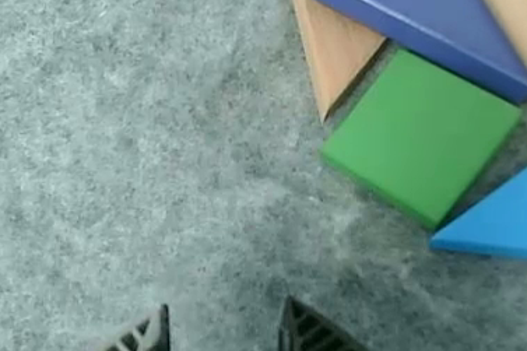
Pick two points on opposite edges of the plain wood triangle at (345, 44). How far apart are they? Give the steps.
Real size ≈ 2.0 cm
Endpoints: (305, 54), (383, 36)
Size in pixels = √((383 − 305)² + (54 − 36)²) = 80 px
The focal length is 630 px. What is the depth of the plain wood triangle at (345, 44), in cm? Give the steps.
Distance = focal length × real size ÷ size in pixels = 630 × 2.0 ÷ 80 = 15.8 cm
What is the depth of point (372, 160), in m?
0.149
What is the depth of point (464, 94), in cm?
14.8
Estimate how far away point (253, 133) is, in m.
0.168
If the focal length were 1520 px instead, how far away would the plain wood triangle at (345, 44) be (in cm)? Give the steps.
Distance = focal length × real size ÷ size in pixels = 1520 × 2.0 ÷ 80 = 38.0 cm
